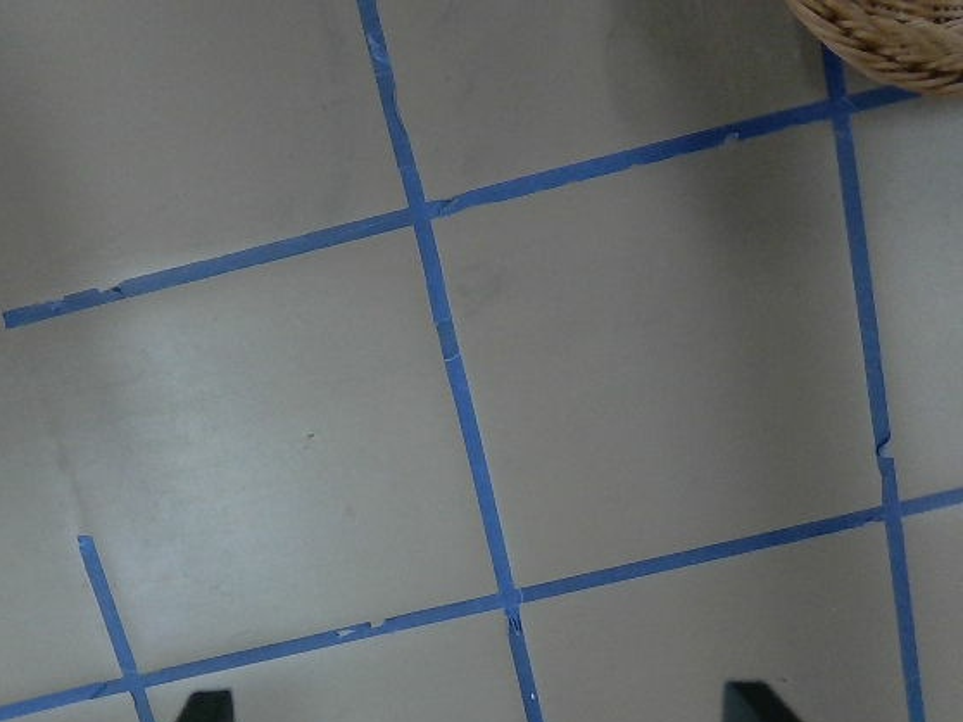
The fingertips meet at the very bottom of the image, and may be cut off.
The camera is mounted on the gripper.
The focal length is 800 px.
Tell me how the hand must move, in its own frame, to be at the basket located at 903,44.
22.3 centimeters right / 21.0 centimeters up / 25.0 centimeters forward

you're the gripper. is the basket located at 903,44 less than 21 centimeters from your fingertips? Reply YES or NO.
NO

